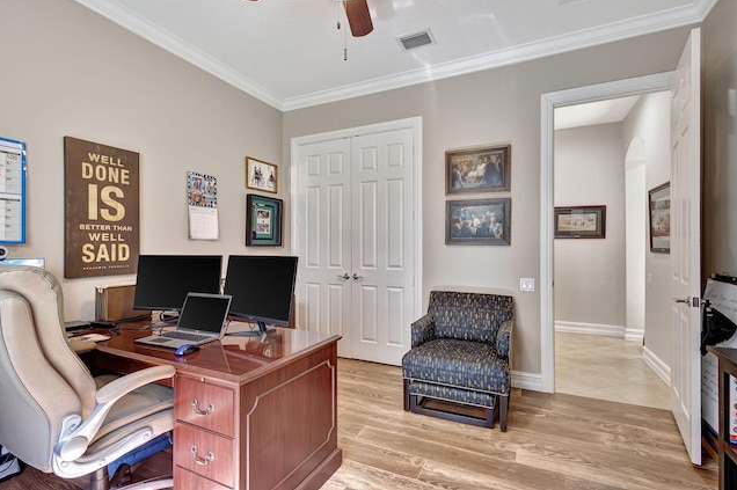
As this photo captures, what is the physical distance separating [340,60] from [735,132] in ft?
9.68

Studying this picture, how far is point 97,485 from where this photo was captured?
1.65 metres

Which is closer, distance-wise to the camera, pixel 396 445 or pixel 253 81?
pixel 396 445

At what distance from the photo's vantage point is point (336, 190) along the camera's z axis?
13.5ft

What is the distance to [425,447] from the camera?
231 cm

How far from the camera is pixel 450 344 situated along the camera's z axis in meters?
2.92

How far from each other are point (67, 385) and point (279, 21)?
2.69 meters

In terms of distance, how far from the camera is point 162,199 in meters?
3.00

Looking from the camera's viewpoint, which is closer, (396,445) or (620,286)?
(396,445)

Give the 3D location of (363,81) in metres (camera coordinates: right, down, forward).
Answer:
(-0.05, -1.72, 3.81)

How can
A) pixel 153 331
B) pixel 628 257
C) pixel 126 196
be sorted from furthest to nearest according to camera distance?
pixel 628 257, pixel 126 196, pixel 153 331

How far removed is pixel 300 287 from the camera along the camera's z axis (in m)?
4.31

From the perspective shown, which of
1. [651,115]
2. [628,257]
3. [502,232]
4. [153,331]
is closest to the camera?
[153,331]

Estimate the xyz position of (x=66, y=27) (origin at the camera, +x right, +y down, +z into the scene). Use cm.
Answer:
(-199, -143, 238)

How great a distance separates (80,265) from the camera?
8.01ft

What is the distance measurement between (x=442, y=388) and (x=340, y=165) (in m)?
2.57

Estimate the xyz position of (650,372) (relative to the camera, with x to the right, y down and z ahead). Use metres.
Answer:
(2.87, 1.30, 3.67)

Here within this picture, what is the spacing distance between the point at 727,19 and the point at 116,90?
4159 millimetres

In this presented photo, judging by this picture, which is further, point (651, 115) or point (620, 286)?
point (620, 286)

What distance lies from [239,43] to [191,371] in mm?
2772

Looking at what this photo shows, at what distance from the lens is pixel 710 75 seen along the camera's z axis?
248 centimetres

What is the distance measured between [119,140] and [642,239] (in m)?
5.97

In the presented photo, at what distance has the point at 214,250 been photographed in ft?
11.4
